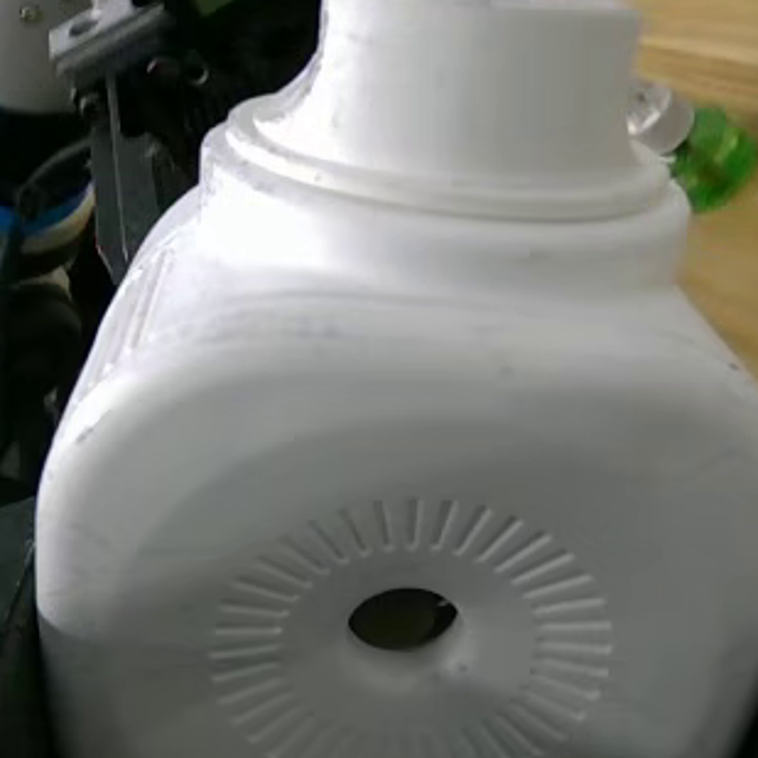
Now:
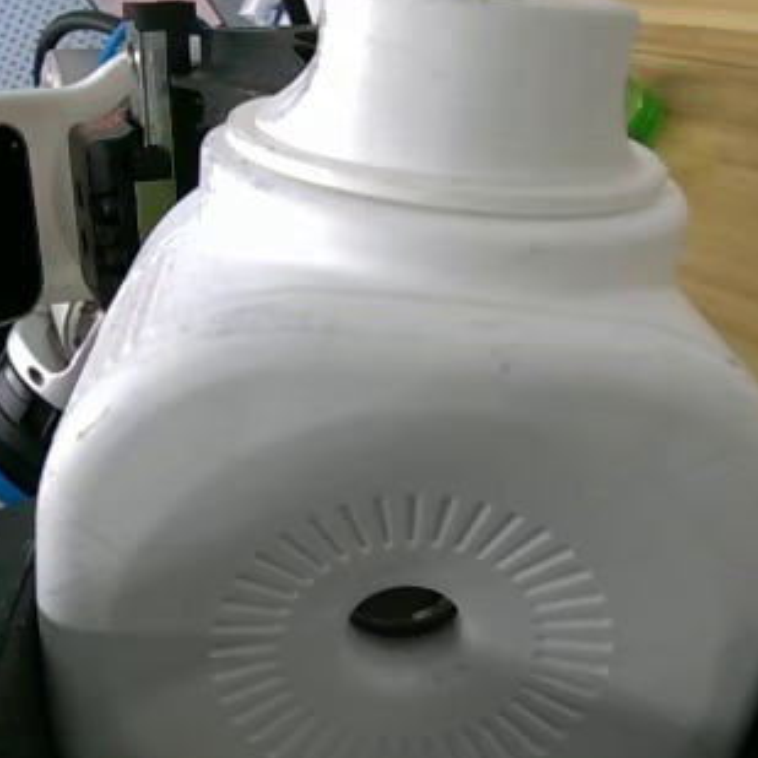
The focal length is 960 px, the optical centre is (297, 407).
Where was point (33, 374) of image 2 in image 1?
hidden
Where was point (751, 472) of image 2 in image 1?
on the gripper
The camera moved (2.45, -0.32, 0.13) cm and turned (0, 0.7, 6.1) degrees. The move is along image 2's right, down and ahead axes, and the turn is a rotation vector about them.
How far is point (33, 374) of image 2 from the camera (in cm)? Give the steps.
In image 1: hidden, so can't triangulate
Depth by eye: about 30.8 cm
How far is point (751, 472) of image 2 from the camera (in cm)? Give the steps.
In image 1: it moves with the camera, so can't triangulate
Depth by eye: about 6.5 cm
